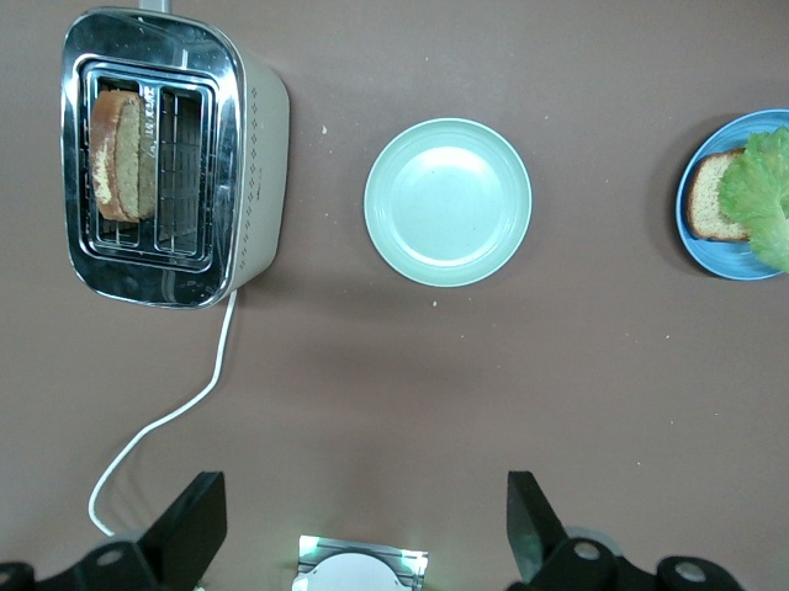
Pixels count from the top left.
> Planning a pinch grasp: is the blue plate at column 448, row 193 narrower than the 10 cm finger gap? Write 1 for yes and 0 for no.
0
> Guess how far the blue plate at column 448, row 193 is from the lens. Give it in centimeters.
58
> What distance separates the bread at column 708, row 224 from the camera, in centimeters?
57
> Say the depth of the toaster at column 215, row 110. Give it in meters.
0.40
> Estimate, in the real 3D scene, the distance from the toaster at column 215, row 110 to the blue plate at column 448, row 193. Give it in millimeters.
285
